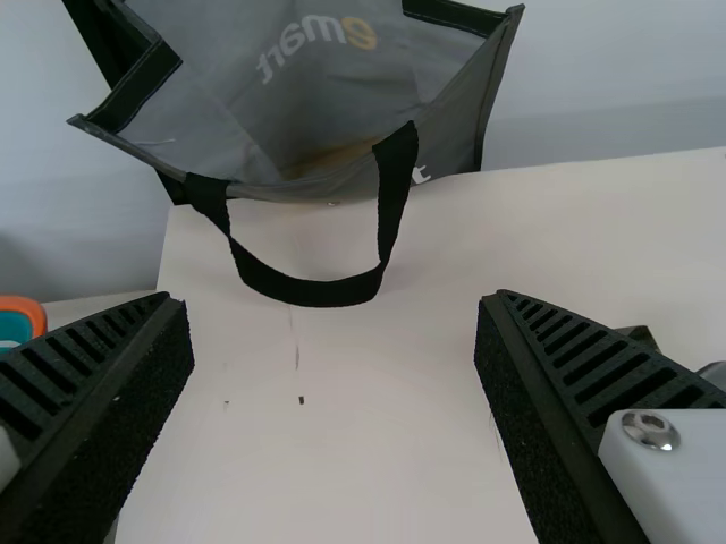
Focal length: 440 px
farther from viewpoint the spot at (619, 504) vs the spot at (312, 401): The spot at (312, 401).
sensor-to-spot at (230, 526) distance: 29.5cm.
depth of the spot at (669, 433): 6.3cm.
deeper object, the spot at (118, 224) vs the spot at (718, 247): The spot at (118, 224).
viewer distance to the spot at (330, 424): 33.1cm.
